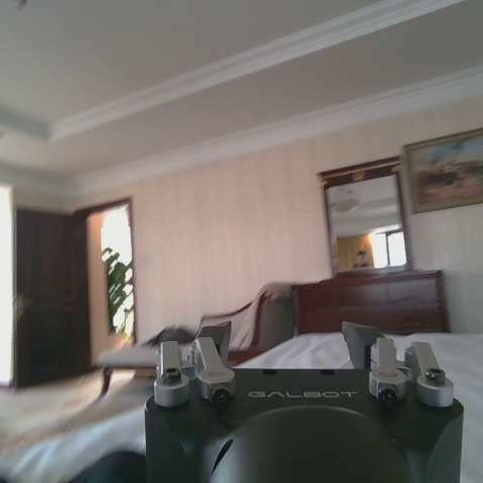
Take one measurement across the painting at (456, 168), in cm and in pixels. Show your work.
Actual size ≈ 60.8 cm
Edge pixels: (451, 134), (463, 205)
Apparent size = √((463 − 451)² + (205 − 134)²) = 72 px
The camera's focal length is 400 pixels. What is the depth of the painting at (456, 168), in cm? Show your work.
Depth = focal length × actual size / apparent size = 400 × 60.8 / 72 = 337.8 cm
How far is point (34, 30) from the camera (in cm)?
248.0
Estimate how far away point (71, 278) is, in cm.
483.1
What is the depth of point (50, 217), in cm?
474.6
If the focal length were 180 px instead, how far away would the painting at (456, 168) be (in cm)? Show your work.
Depth = focal length × actual size / apparent size = 180 × 60.8 / 72 = 152.0 cm
